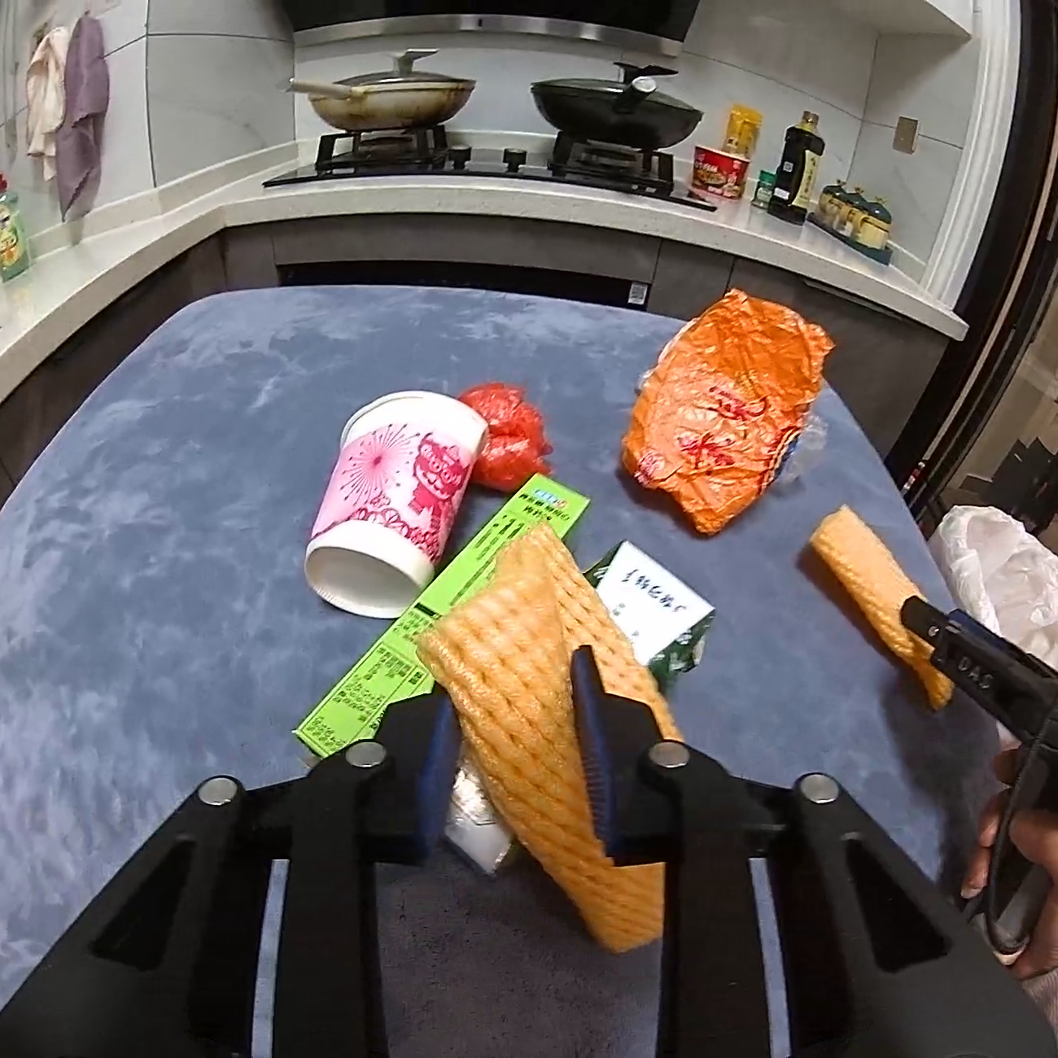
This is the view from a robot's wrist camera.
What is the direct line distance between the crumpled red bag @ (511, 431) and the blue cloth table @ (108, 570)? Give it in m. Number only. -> 0.233
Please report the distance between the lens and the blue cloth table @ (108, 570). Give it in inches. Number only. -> 8.0
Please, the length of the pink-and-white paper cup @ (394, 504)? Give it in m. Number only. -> 0.103
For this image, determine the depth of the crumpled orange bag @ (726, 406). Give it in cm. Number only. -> 25.7
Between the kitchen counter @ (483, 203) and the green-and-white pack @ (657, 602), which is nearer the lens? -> green-and-white pack
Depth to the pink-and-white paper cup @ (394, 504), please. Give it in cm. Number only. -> 18.4
